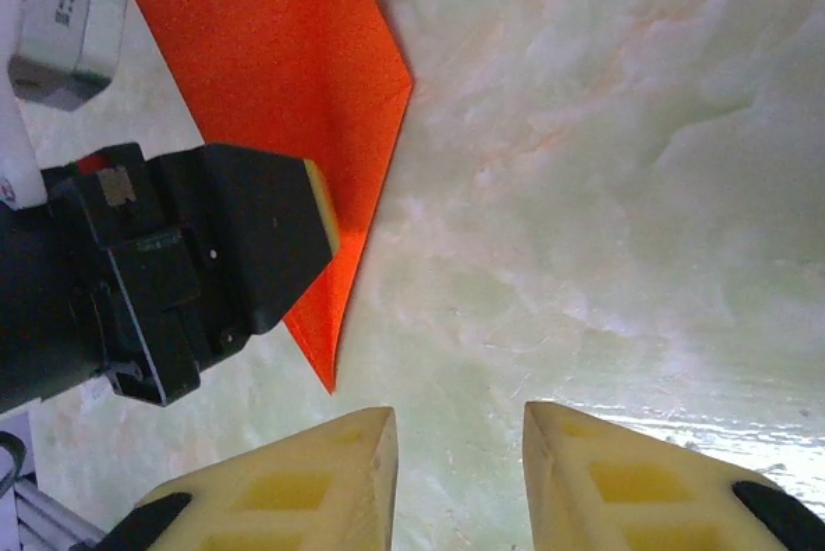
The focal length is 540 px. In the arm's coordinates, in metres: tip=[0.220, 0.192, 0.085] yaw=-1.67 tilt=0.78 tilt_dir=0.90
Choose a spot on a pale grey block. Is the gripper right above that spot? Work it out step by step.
Pale grey block: at (63, 9)
Going straight down, the gripper lands at: (632, 337)
Gap right in the image ≈ -0.118 m
Gap up in the image ≈ 0.094 m
Image right, in the arm's axes = (cos(yaw), sin(yaw)) = (cos(-1.67), sin(-1.67)) = (-0.099, -0.995)
Image up, in the arm's axes = (-sin(yaw), cos(yaw)) = (0.995, -0.099)
Move = gap right × image right + gap up × image up = -0.118 × (-0.099, -0.995) + 0.094 × (0.995, -0.099) = (0.105, 0.108) m
Goal = tip + move = (0.220, 0.192) + (0.105, 0.108) = (0.325, 0.300) m
Distance to move = √(0.105² + 0.108²) = 0.151 m
Lined up (within 0.02 m)? 0.151 ≥ 0.02, so no
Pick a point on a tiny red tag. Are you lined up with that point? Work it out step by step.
Tiny red tag: at (92, 163)
Going straight down, the gripper lands at: (632, 337)
Gap right in the image ≈ -0.107 m
Gap up in the image ≈ 0.051 m
Image right, in the arm's axes = (cos(yaw), sin(yaw)) = (cos(-1.67), sin(-1.67)) = (-0.099, -0.995)
Image up, in the arm's axes = (-sin(yaw), cos(yaw)) = (0.995, -0.099)
Move = gap right × image right + gap up × image up = -0.107 × (-0.099, -0.995) + 0.051 × (0.995, -0.099) = (0.061, 0.101) m
Goal = tip + move = (0.220, 0.192) + (0.061, 0.101) = (0.281, 0.293) m
Distance to move = √(0.061² + 0.101²) = 0.118 m
Lined up (within 0.02 m)? 0.118 ≥ 0.02, so no
